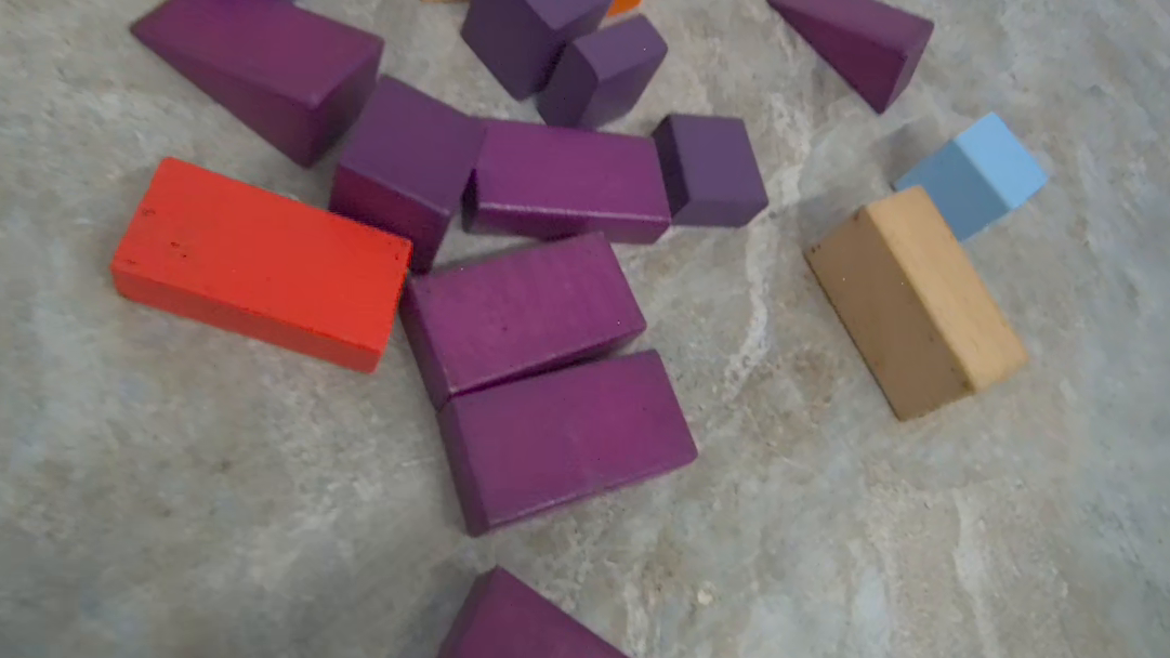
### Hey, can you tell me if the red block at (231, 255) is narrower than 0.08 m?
Yes.

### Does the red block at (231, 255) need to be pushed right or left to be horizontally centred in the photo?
right

